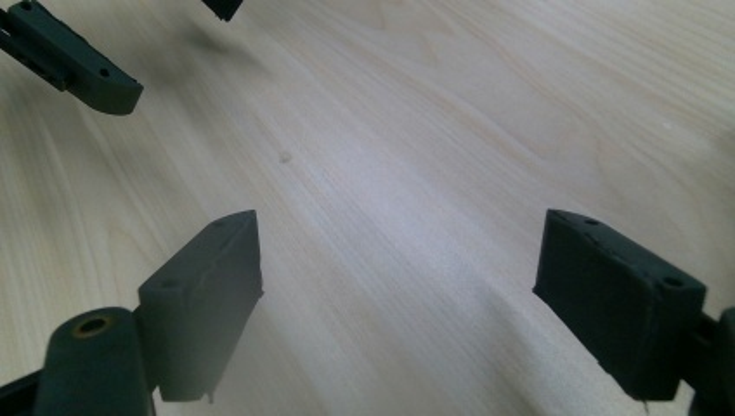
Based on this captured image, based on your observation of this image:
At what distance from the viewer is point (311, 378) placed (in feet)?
0.416

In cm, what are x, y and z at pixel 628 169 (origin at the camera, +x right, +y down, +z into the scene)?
(10.3, -1.5, 14.7)

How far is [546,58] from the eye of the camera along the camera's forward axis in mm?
179

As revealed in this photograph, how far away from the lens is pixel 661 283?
61 mm

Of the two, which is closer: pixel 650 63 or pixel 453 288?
pixel 453 288

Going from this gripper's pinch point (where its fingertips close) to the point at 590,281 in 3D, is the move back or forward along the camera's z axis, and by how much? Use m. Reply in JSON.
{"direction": "back", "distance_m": 0.037}

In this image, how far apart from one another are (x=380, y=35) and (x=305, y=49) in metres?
0.041

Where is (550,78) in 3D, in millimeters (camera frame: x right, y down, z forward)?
(85, -59, 173)

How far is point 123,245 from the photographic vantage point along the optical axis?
0.531 feet

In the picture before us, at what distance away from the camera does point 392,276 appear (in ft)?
0.457

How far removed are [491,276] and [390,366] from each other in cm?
4.7

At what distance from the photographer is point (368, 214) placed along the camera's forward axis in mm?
153

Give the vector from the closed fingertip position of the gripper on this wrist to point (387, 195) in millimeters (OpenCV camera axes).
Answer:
(0, -12, 43)

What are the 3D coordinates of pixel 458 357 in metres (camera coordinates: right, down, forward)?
(0.030, 0.050, 0.124)

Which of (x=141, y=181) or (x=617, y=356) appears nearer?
(x=617, y=356)

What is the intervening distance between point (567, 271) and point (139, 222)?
6.60 inches

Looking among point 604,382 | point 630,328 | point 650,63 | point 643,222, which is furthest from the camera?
point 650,63

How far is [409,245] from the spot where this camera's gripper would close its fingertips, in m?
0.034

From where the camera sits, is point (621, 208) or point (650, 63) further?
point (650, 63)

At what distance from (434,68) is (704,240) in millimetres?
129

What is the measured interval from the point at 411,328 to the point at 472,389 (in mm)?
26

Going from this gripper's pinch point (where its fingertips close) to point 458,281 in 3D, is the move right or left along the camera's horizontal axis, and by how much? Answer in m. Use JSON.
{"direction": "right", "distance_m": 0.024}

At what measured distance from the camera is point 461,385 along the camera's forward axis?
0.394 feet

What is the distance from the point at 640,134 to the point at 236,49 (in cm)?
20.4

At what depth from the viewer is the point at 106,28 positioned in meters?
0.241

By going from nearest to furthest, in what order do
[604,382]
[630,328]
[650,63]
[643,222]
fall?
[630,328] → [604,382] → [643,222] → [650,63]

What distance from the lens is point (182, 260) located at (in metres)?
0.069
